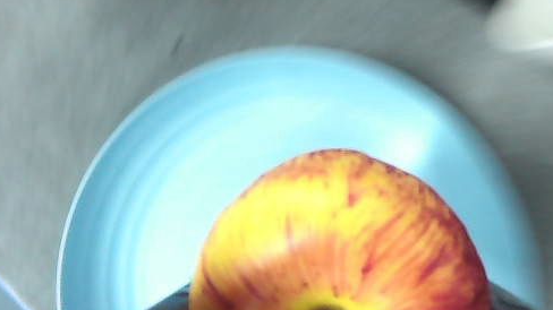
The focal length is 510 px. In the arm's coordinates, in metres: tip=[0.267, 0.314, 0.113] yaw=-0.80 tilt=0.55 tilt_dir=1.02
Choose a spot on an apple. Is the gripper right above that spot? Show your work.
Apple: at (341, 301)
Where the gripper would land: (339, 290)
Error right in the image ≈ 0.006 m
Error up in the image ≈ -0.001 m
Image right, in the arm's axes = (cos(yaw), sin(yaw)) = (cos(-0.80), sin(-0.80)) = (0.697, -0.717)
Image up, in the arm's axes = (-sin(yaw), cos(yaw)) = (0.717, 0.697)
Move = error right · image right + error up · image up = 0.006 · (0.697, -0.717) + (-0.001) · (0.717, 0.697) = (0.003, -0.005) m
Goal = tip + move = (0.267, 0.314) + (0.003, -0.005) = (0.270, 0.309) m
Distance to move = √(0.003² + (-0.005)²) = 0.006 m
Lined up (within 0.02 m)? 0.006 < 0.02, so yes
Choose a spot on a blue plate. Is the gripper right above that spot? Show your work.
Blue plate: at (139, 216)
Where the gripper would land: (339, 290)
Error right in the image ≈ -0.109 m
Error up in the image ≈ 0.030 m
Image right, in the arm's axes = (cos(yaw), sin(yaw)) = (cos(-0.80), sin(-0.80)) = (0.697, -0.717)
Image up, in the arm's axes = (-sin(yaw), cos(yaw)) = (0.717, 0.697)
Move = error right · image right + error up · image up = -0.109 · (0.697, -0.717) + 0.030 · (0.717, 0.697) = (-0.054, 0.099) m
Goal = tip + move = (0.267, 0.314) + (-0.054, 0.099) = (0.213, 0.413) m
Distance to move = √((-0.054)² + 0.099²) = 0.113 m
Lined up (within 0.02 m)? 0.113 ≥ 0.02, so no
